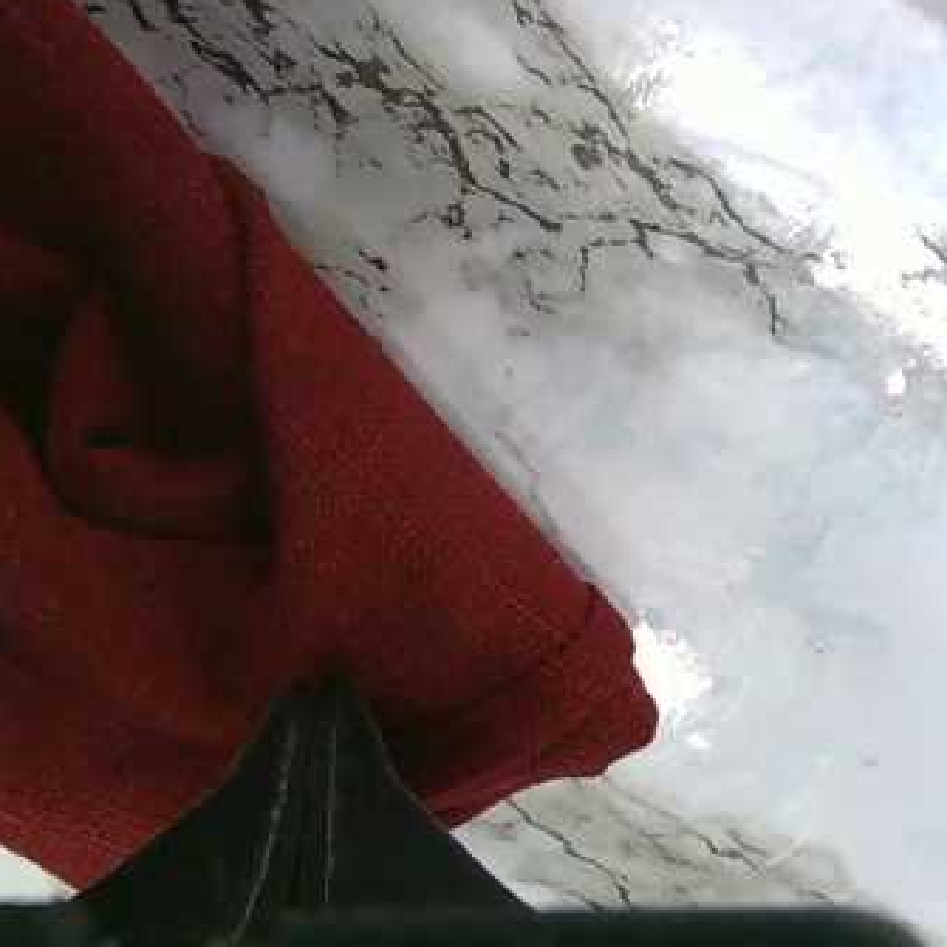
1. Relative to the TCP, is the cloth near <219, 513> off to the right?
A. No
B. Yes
A
